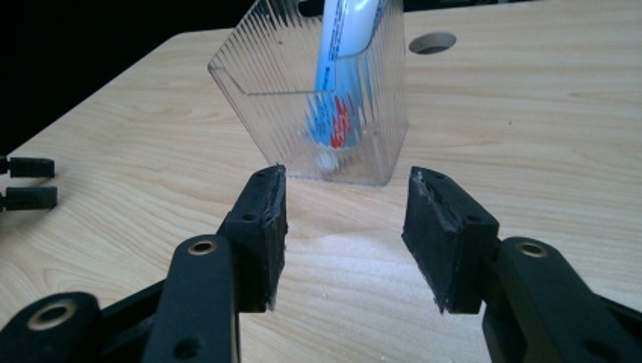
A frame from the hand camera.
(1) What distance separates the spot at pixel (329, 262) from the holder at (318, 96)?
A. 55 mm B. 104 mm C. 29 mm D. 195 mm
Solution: B
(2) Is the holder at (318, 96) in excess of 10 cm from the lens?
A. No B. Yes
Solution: B
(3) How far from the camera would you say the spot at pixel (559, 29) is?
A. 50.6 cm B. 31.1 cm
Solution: B
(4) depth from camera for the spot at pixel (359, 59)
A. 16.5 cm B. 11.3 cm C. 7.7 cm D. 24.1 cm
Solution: A
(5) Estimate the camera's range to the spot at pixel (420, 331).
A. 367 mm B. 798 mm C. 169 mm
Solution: C
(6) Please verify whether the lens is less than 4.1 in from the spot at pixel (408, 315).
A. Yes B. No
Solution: B
